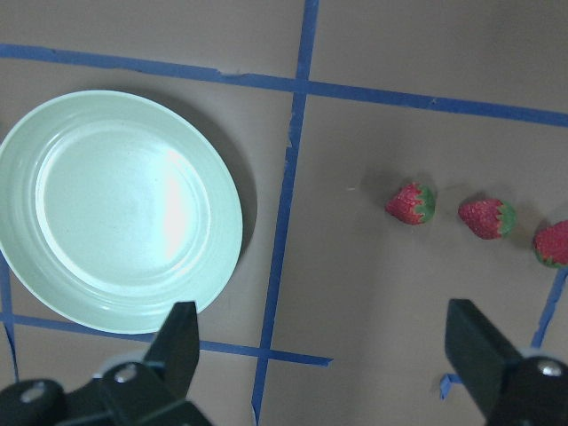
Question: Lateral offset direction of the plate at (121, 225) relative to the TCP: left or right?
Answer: left

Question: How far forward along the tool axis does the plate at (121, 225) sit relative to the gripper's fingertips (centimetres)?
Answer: 18.2

